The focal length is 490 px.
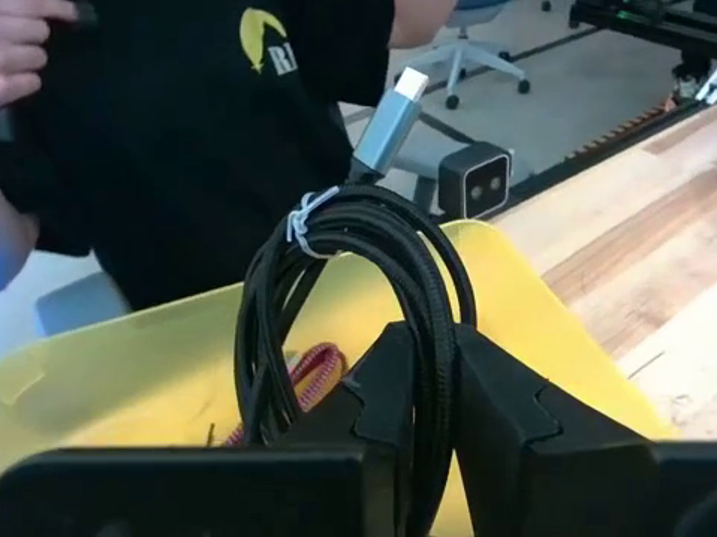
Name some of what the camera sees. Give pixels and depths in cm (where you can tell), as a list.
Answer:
- dark shirt (199, 120)
- bin (139, 371): 26.8 cm
- coiled cable (362, 290)
- maroon stick (307, 370)

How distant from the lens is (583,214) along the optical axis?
365mm

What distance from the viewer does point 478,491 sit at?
3.18 inches

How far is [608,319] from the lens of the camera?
291 mm

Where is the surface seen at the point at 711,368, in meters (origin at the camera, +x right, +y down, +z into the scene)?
(0.197, 0.056, 0.257)

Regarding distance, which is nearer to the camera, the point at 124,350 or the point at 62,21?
the point at 124,350

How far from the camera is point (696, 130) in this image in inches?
17.08

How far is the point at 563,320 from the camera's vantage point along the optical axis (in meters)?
0.236

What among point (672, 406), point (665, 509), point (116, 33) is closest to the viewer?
point (665, 509)

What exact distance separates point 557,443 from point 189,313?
0.229 m

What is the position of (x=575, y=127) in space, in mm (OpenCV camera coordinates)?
(954, -619, 2068)

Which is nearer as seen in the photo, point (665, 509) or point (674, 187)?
point (665, 509)

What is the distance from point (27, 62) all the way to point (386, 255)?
38.4 centimetres

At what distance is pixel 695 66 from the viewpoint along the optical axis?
1.842 ft

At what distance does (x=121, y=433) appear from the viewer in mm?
260

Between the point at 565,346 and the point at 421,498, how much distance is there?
6.72 inches

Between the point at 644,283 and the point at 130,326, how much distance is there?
30.8 centimetres

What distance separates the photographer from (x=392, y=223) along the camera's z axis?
110 millimetres
